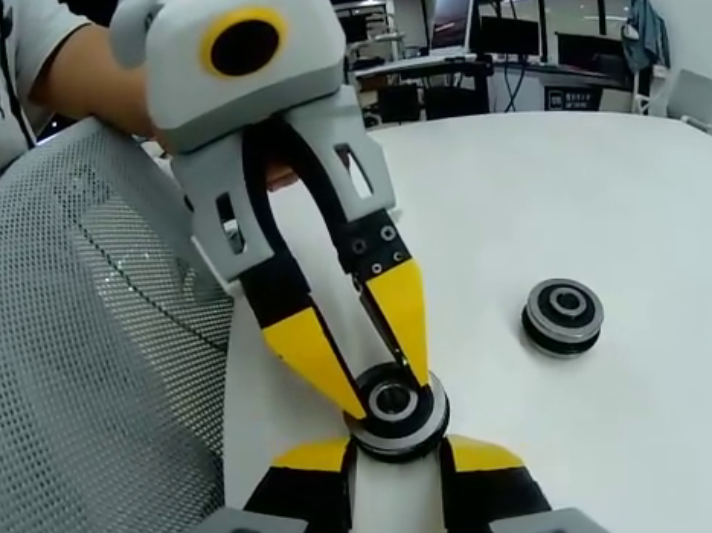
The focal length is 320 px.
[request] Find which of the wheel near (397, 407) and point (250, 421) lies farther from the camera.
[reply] point (250, 421)
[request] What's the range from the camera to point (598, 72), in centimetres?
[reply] 146.5 centimetres
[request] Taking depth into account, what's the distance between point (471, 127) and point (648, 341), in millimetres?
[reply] 444 millimetres
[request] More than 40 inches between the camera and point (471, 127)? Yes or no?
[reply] no
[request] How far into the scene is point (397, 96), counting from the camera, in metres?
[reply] 3.123 metres
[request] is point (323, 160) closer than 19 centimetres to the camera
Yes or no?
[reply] yes
